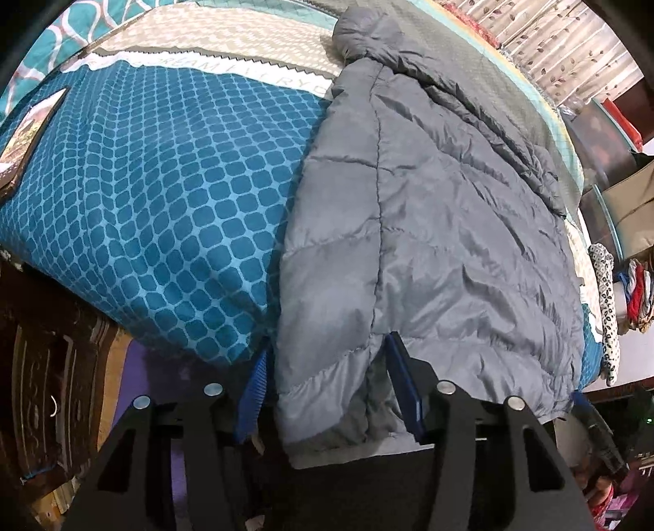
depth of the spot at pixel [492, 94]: 43 centimetres
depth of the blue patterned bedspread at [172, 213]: 10 centimetres
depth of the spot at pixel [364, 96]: 17 centimetres
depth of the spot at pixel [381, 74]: 20 centimetres
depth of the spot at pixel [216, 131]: 13 centimetres
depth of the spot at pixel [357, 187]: 13 centimetres
